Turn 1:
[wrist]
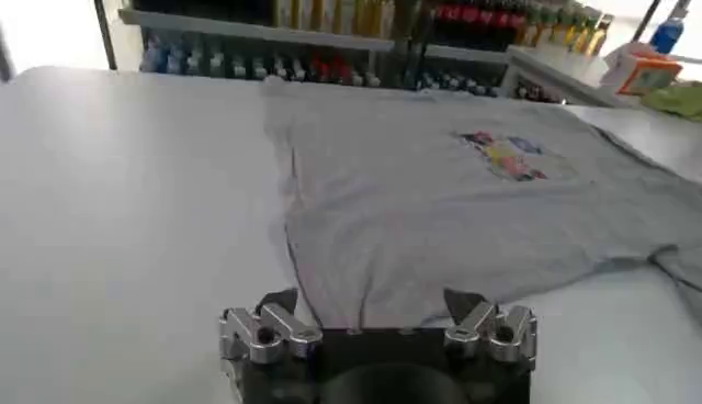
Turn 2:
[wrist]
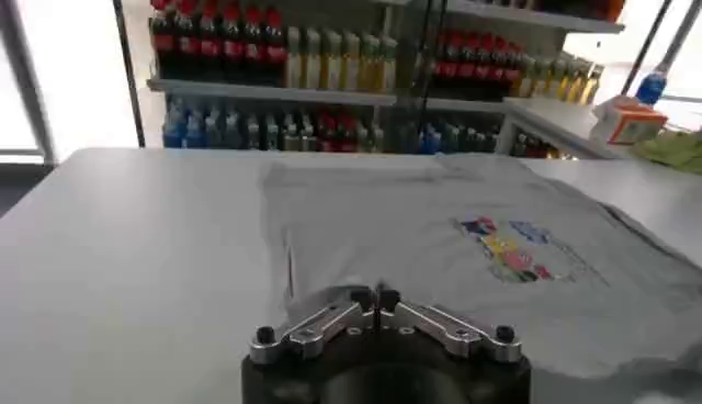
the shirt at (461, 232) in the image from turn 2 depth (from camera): 50.3 centimeters
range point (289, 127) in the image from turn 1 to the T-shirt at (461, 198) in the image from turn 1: 23.1 centimeters
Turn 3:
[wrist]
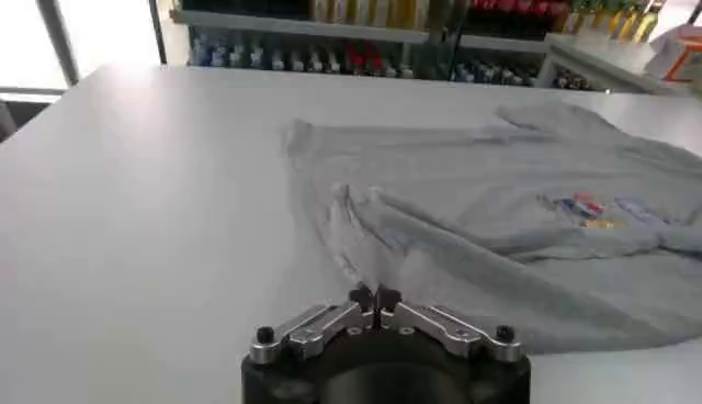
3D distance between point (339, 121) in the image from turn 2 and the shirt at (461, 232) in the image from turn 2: 104.0 centimeters
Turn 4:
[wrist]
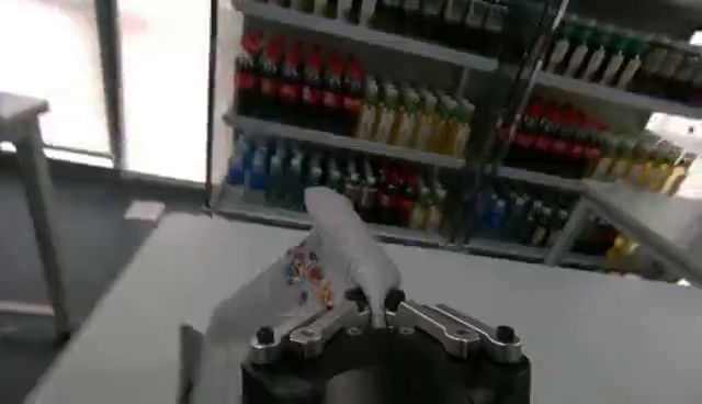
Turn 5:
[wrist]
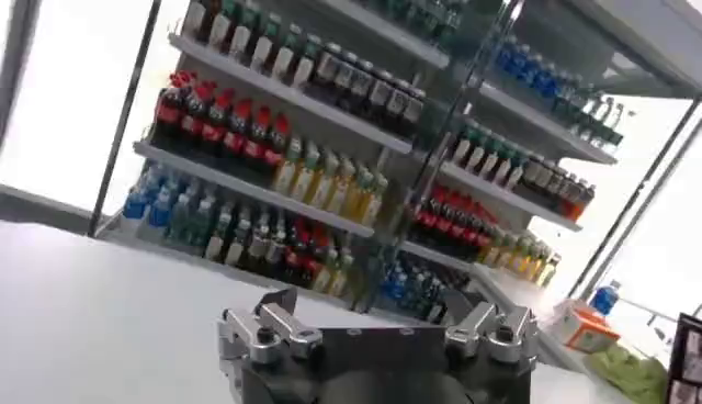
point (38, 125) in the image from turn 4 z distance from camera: 85.8 centimeters
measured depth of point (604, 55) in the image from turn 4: 128.6 centimeters
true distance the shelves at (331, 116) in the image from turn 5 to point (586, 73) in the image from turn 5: 132.6 centimeters
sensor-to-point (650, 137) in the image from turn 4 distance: 156.8 centimeters
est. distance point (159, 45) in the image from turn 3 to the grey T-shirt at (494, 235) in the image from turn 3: 121.6 centimeters
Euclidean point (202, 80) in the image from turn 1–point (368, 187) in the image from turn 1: 34.3 centimeters
